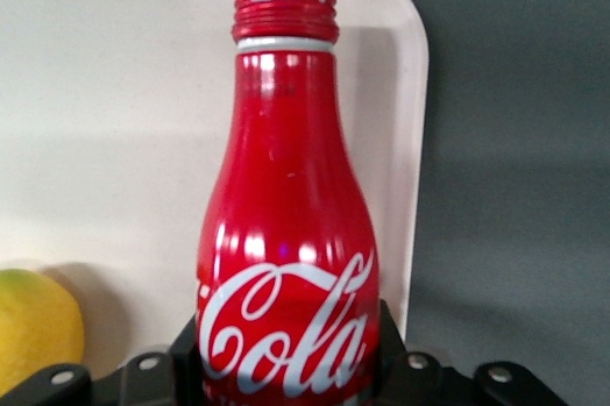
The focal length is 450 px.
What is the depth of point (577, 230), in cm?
17.0
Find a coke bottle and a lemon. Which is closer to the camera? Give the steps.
Coke bottle: pixel (286, 248), depth ≈ 10.4 cm
Lemon: pixel (4, 341), depth ≈ 14.7 cm
Comparison: 10.4 < 14.7
Closer to the camera: coke bottle
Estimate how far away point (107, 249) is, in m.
0.183
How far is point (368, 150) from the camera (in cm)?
17.1
